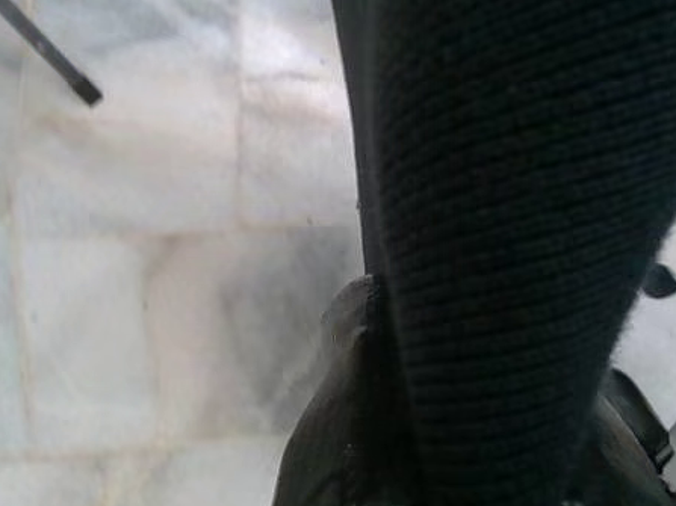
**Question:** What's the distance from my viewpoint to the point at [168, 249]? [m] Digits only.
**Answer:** 0.765

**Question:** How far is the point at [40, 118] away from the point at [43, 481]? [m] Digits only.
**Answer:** 0.437

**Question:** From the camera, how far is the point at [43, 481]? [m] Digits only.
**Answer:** 0.723

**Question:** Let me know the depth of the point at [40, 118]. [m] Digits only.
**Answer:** 0.798

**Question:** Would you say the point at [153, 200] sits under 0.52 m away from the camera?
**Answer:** No

